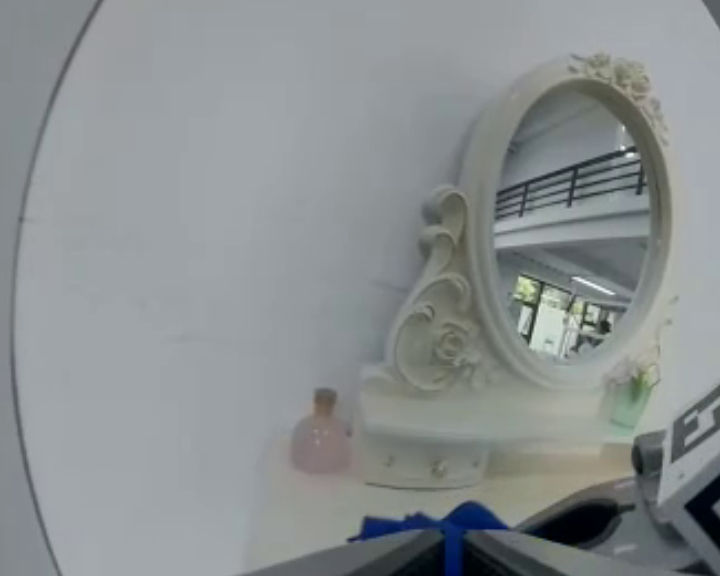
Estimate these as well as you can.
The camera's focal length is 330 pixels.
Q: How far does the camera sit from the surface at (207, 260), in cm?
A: about 52.4 centimeters
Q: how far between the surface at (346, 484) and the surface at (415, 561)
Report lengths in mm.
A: about 359 millimeters
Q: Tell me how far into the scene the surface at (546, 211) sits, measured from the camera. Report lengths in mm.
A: about 567 millimeters
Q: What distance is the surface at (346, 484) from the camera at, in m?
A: about 0.386 meters
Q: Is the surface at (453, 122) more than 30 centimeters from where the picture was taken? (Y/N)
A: Y
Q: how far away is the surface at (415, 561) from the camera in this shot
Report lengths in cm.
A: about 7.2 centimeters
